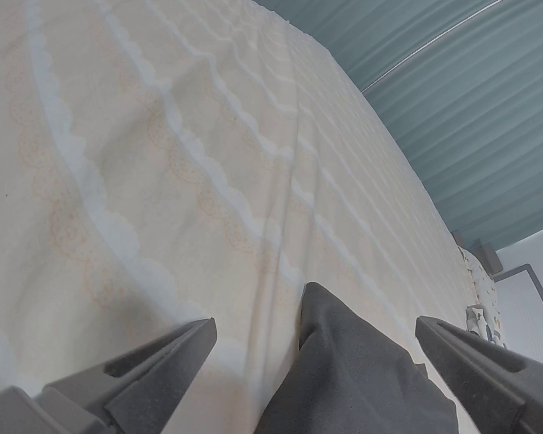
Say the depth of pixel column 341, row 385. Report lengths in mm. Answer: 100 millimetres
Which one is less deep in the scene, pixel column 199, row 281 or pixel column 228, row 166? Answer: pixel column 199, row 281
Which one is closer to the lens, pixel column 477, row 124 or pixel column 246, row 332, in this image? Answer: pixel column 246, row 332
Find the distance between pixel column 485, row 76 and the camera. Report lengths in mm. Answer: 779 millimetres
Pixel column 246, row 332 to pixel column 171, row 315, how far in mm? Answer: 42 millimetres
What's the camera depth reading for pixel column 171, row 315 in mm? Answer: 96 millimetres
Quick check: how far is pixel column 341, row 385 from pixel column 477, row 124 in mm? Answer: 1688 millimetres
